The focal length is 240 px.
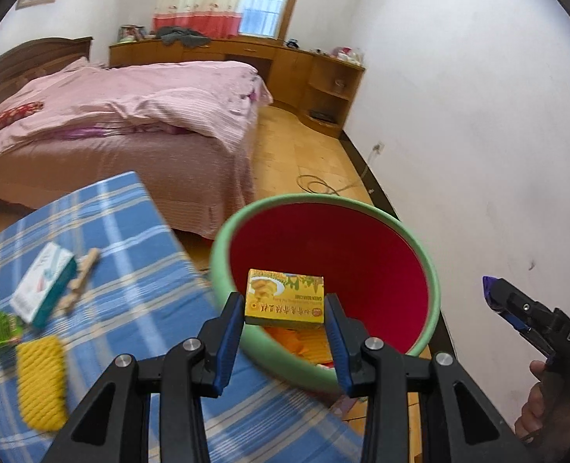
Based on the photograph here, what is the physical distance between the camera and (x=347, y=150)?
6.766 ft

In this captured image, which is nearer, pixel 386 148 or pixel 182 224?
pixel 182 224

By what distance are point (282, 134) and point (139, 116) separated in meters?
1.616

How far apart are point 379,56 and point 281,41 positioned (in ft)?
5.229

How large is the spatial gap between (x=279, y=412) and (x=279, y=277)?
11.1cm

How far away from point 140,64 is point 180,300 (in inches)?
133.77

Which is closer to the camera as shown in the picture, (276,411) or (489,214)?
(276,411)

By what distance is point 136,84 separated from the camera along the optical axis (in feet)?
2.967

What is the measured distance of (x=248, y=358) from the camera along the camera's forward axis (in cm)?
16.8

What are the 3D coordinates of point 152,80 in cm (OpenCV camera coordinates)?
(-73.8, -84.7, 98.8)

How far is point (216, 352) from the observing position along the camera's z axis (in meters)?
0.071

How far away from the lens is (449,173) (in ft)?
2.879

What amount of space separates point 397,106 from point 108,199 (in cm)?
162.9

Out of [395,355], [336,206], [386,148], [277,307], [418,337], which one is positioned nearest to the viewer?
[395,355]

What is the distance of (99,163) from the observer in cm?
60.1

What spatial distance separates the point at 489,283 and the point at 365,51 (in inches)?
96.85

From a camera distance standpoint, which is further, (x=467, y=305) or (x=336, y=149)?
(x=336, y=149)

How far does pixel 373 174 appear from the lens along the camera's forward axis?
1570 millimetres

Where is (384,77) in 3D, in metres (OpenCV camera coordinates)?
(0.757, -1.188, 1.441)

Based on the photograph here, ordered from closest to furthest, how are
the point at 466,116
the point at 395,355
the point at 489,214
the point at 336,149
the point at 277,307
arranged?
the point at 395,355 → the point at 277,307 → the point at 489,214 → the point at 466,116 → the point at 336,149

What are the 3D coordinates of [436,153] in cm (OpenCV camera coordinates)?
(74.5, -38.8, 96.5)

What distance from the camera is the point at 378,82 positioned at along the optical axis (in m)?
1.529

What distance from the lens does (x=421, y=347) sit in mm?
173
